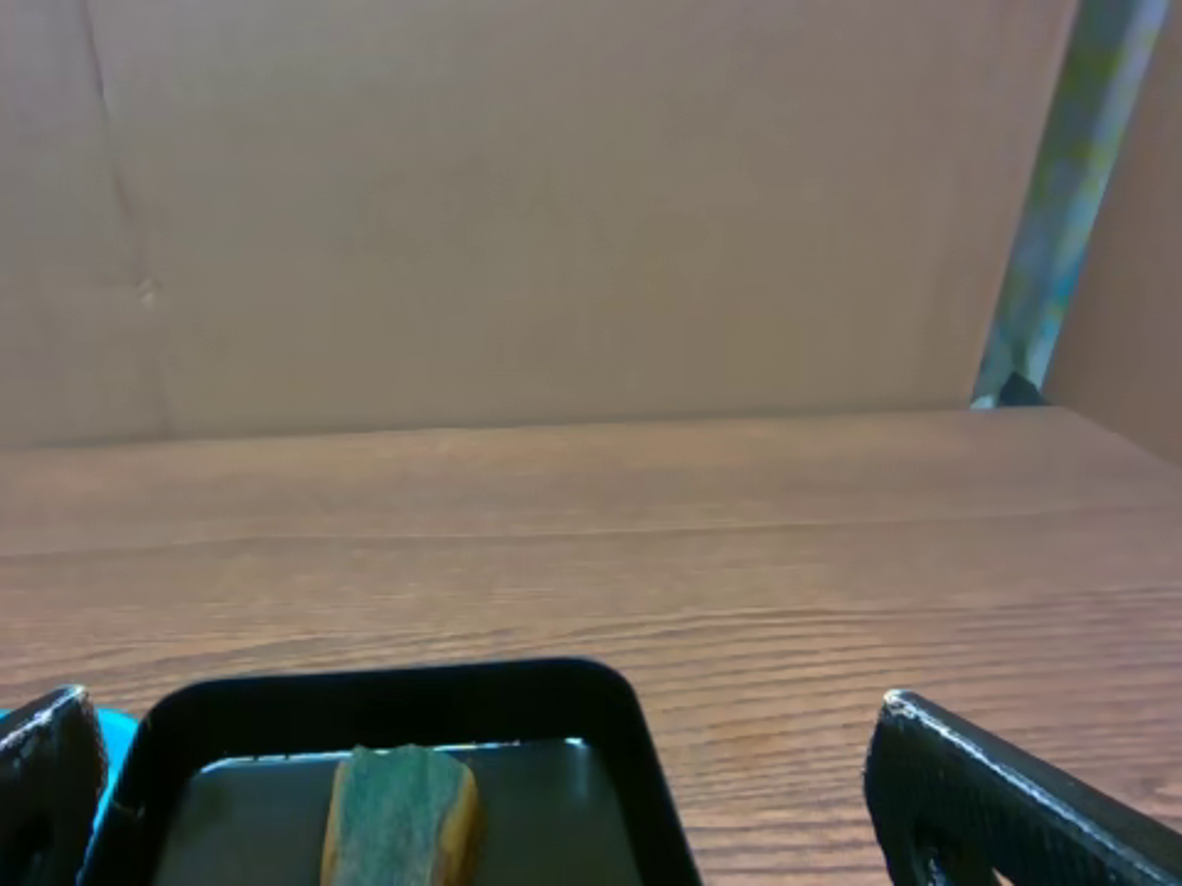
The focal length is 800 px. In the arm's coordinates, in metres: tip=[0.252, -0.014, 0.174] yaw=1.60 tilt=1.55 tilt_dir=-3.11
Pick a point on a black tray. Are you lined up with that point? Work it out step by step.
Black tray: pixel (217, 810)
Where the gripper would land if lowered vertically: below the picture
Error right in the picture ≈ -0.103 m
Error up in the picture ≈ 0.139 m
Picture right, in the arm's axes = (cos(yaw), sin(yaw)) = (cos(1.60), sin(1.60)) = (-0.029, 1.000)
Picture up, in the arm's axes = (-sin(yaw), cos(yaw)) = (-1.000, -0.029)
Move = error right × picture right + error up × picture up = -0.103 × (-0.029, 1.000) + 0.139 × (-1.000, -0.029) = (-0.136, -0.107) m
New position = tip + move = (0.252, -0.014) + (-0.136, -0.107) = (0.116, -0.121) m
Length of the move = √((-0.136)² + (-0.107)²) = 0.173 m
Lined up (within 0.02 m)? 0.173 ≥ 0.02, so no
